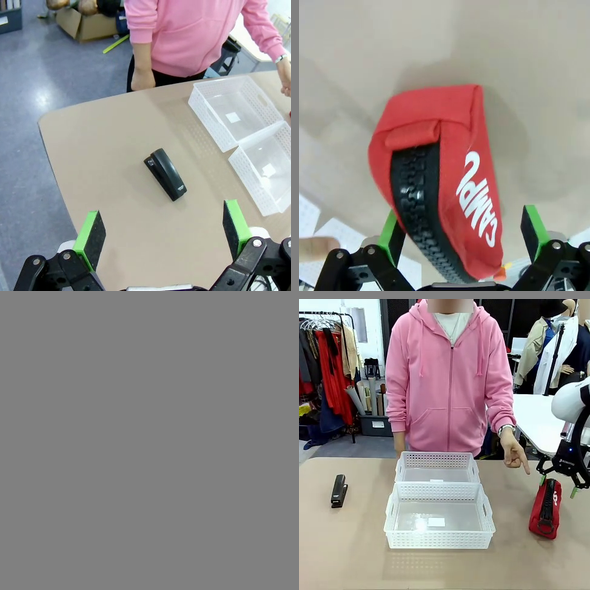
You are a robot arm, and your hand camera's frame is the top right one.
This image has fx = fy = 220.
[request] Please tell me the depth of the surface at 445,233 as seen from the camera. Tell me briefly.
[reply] 12.6 centimeters from the camera.
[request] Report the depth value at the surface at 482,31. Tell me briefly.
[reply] Depth: 14.3 centimeters.
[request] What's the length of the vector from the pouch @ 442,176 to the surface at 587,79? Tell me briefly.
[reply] Estimated: 14.8 centimeters.
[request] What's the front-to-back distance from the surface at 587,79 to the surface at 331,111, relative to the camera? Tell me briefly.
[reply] The surface at 331,111 sits 3.8 centimeters further back.
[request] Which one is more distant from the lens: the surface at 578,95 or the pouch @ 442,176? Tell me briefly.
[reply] The surface at 578,95 lies farther out.
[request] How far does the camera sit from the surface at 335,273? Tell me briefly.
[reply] 7.5 centimeters from the camera.
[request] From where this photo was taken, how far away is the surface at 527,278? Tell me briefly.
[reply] Somewhere near 7.0 centimeters.
